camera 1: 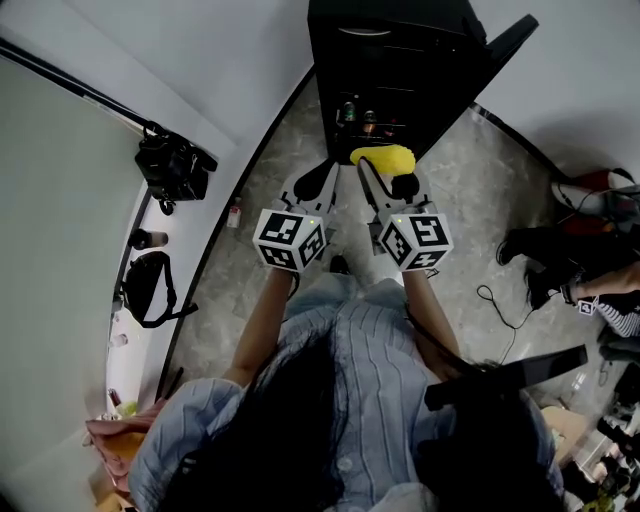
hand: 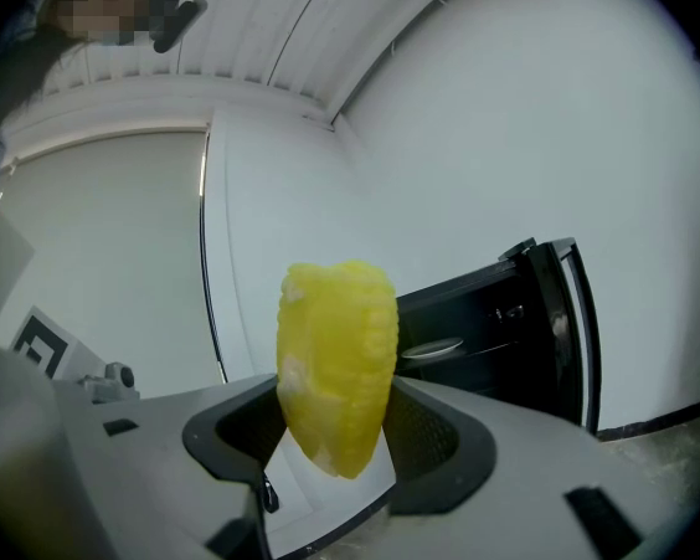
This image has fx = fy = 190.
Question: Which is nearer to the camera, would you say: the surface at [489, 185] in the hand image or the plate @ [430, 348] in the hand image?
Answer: The plate @ [430, 348] in the hand image.

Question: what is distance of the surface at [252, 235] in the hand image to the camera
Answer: 759 millimetres.

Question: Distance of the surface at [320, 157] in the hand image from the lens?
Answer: 1224 millimetres.

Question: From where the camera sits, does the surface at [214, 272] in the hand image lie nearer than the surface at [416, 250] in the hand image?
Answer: Yep.

